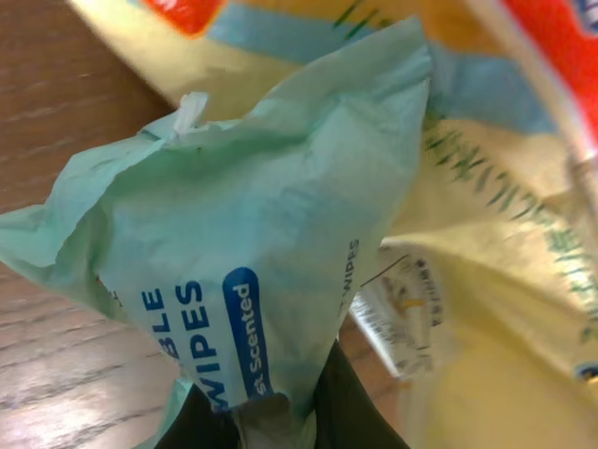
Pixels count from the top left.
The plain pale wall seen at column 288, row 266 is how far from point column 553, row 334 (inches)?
can't see any plain pale wall
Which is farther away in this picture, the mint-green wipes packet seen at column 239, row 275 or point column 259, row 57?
point column 259, row 57
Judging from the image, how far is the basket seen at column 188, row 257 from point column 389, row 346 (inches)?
not in frame
